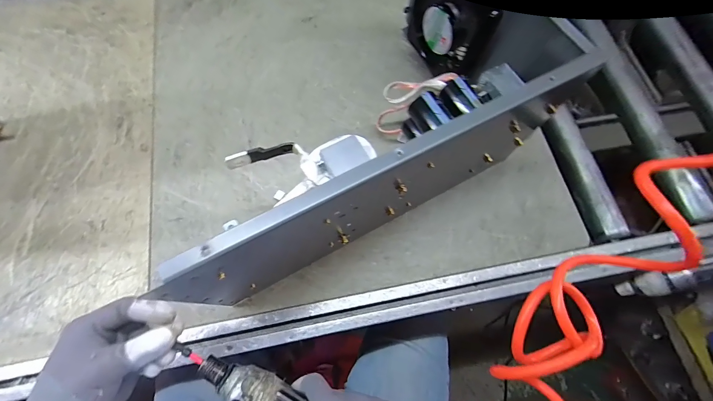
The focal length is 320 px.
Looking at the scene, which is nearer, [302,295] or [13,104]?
[302,295]

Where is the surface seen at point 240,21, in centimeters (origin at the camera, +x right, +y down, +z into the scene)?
(-20.7, -32.0, 56.8)

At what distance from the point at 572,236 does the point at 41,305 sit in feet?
2.301

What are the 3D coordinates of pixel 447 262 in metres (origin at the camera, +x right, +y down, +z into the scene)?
(0.125, 0.084, 0.433)

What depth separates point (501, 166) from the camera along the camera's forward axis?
19.08 inches

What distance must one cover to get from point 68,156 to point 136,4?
308 millimetres

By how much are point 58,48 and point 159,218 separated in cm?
36.9

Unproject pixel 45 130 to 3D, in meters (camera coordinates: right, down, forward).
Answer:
(-0.471, -0.107, 0.480)

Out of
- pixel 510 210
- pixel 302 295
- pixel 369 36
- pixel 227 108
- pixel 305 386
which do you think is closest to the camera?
pixel 305 386

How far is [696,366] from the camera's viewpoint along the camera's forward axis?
82.7 centimetres

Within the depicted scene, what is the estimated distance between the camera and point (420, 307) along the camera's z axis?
0.412 meters

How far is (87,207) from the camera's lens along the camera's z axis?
0.440 meters

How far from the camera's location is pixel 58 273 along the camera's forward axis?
1.349 feet

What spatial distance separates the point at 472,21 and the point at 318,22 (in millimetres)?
294

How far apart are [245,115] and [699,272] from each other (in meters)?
0.696

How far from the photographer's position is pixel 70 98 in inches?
19.70

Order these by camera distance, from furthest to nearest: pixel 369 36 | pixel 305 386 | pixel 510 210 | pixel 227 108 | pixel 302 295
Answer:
pixel 369 36 → pixel 227 108 → pixel 510 210 → pixel 302 295 → pixel 305 386

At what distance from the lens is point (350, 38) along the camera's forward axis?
565 millimetres

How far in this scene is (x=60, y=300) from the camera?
15.74 inches

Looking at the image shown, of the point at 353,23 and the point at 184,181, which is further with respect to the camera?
the point at 353,23

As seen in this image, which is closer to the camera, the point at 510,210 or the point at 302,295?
the point at 302,295

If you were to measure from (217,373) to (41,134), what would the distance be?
48.2 cm

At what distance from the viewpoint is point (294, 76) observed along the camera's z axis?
52.9 cm
